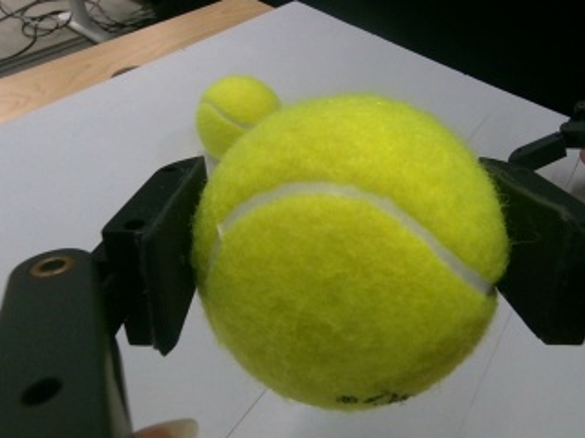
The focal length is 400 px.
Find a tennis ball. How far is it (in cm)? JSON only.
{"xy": [350, 239], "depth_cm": 7.2}
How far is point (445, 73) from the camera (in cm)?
45.5
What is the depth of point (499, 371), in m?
0.23
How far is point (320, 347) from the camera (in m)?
0.08
